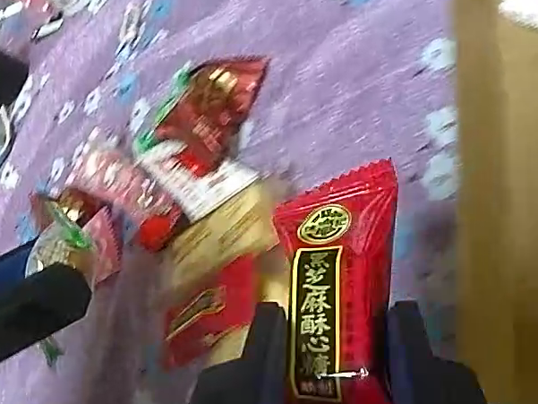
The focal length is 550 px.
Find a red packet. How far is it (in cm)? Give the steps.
Location: (333, 232)
Endpoints: (290, 302), (387, 302)
Span in pixels = 387 - 290 = 97 px
Actual span ≈ 2.1 cm
Distance = focal length * actual span / span in pixels = 550 * 2.1 / 97 = 11.9 cm
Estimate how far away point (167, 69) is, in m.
0.37
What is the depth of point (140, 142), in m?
0.32
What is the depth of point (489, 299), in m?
0.17
